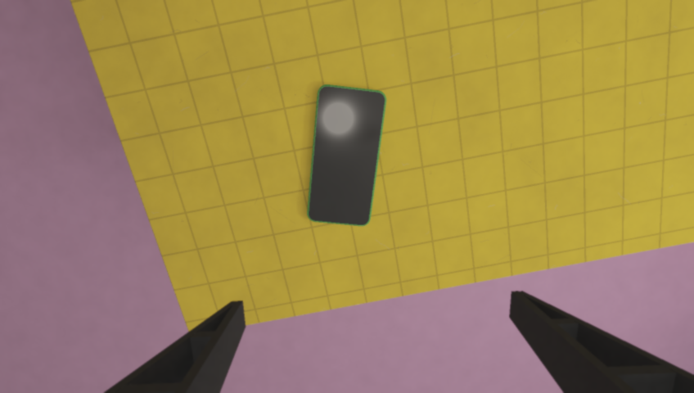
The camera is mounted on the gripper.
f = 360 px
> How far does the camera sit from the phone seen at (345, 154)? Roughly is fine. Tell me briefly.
Measured from the camera, the phone seen at (345, 154) is 38 cm away.
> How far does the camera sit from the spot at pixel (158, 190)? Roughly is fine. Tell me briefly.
Measured from the camera, the spot at pixel (158, 190) is 40 cm away.
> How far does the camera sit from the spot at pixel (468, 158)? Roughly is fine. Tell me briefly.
Measured from the camera, the spot at pixel (468, 158) is 40 cm away.
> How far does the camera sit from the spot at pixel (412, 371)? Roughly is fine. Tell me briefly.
Measured from the camera, the spot at pixel (412, 371) is 126 cm away.
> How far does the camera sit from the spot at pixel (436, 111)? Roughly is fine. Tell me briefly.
Measured from the camera, the spot at pixel (436, 111) is 38 cm away.
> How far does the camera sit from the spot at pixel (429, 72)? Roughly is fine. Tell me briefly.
Measured from the camera, the spot at pixel (429, 72) is 37 cm away.
